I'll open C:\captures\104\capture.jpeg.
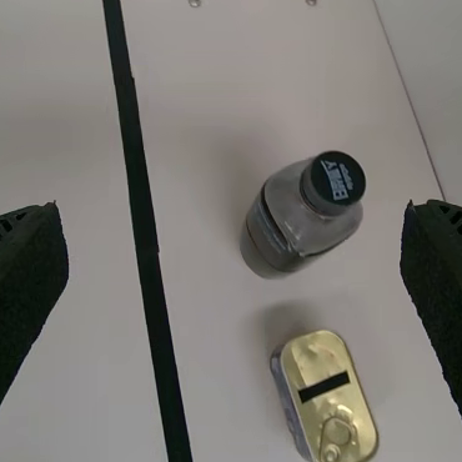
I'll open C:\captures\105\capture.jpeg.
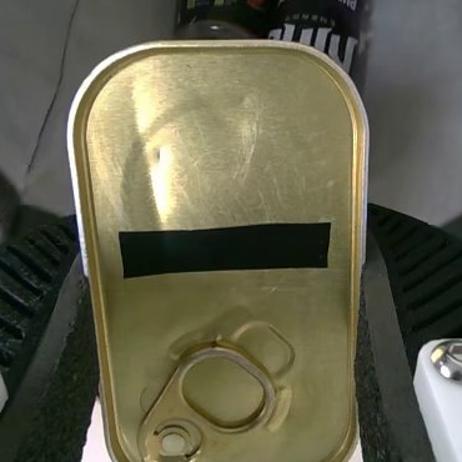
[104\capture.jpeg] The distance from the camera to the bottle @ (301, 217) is 326 millimeters.
